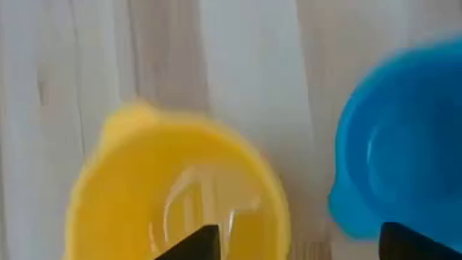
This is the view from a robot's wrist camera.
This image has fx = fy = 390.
Would the teal cup near (448,163) survive a crop that discards everything to the left of the gripper?
(A) yes (B) no
A
Claim one: the yellow cup near (175,224) sits left of the teal cup near (448,163). Claim two: the yellow cup near (175,224) sits right of the teal cup near (448,163). Which claim is false, the first claim or the second claim?
(A) the first claim (B) the second claim
B
If a perception system reported the yellow cup near (175,224)'s side relative to the gripper in the camera view with left and right swapped by a bug, which side would it report, right or left?
(A) left (B) right
B
Using top-left origin pixel coordinates, which of the yellow cup near (175,224) or the teal cup near (448,163) has the minimum vertical coordinate?
(A) the yellow cup (B) the teal cup
B
